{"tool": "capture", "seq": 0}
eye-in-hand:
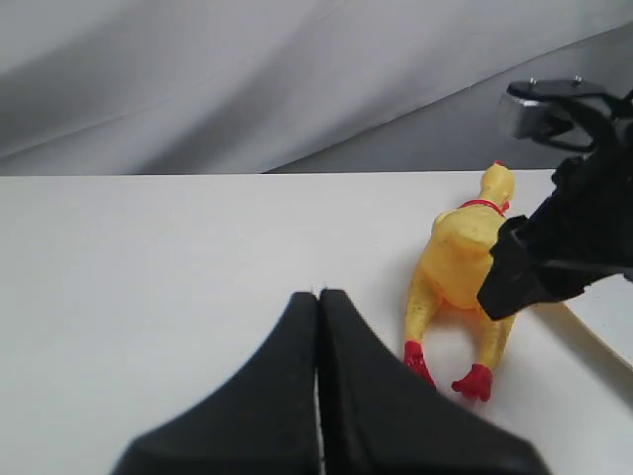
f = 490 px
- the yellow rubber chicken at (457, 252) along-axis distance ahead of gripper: 9.1 inches
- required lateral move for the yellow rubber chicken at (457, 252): right
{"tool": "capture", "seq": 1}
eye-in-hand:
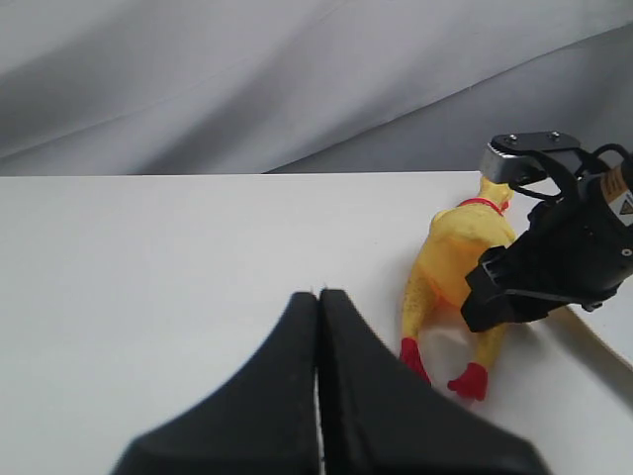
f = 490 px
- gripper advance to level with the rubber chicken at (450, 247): 9.4 inches
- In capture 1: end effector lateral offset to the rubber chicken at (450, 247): 4.0 inches right
